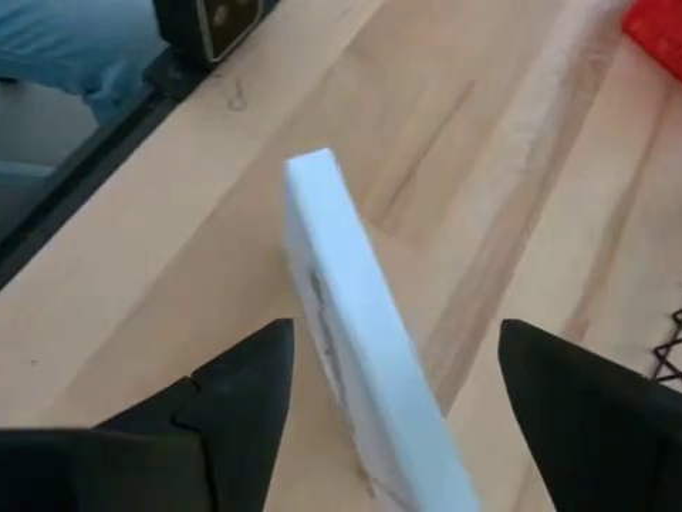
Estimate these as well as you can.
Q: What distance separates the point at (239, 93) from the camera?
(a) 230 mm
(b) 390 mm
(c) 661 mm
A: a
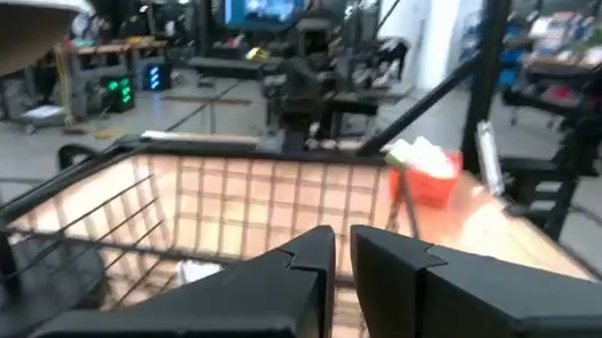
Q: What distance separates the point at (178, 41) from the camera?
(a) 5168 mm
(b) 2438 mm
(c) 1151 mm
A: a
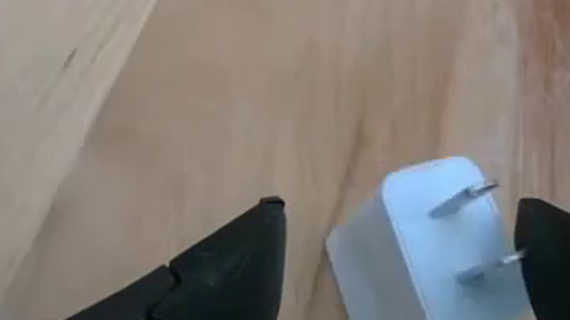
Q: What distance separates the point at (319, 59) from the camera?
(a) 158 mm
(b) 85 mm
(c) 45 mm
(d) 296 mm
A: a
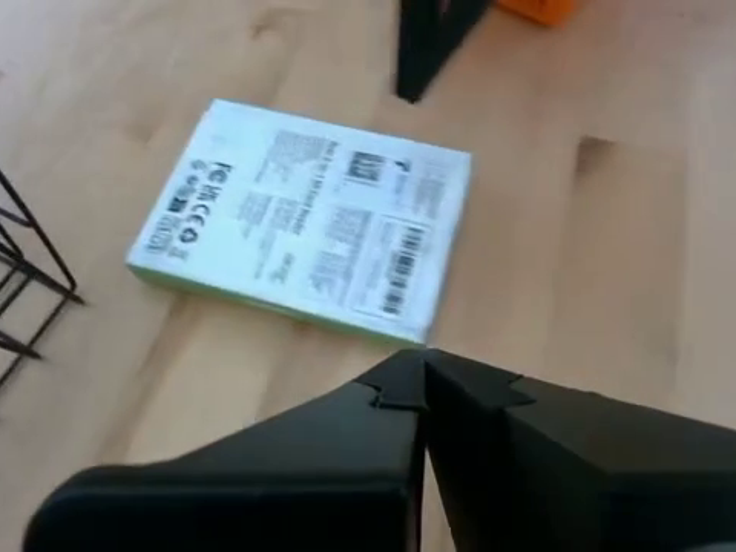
Q: What distance separates the point at (367, 443) from the camera?
(a) 50 mm
(b) 34 mm
(c) 23 mm
A: a
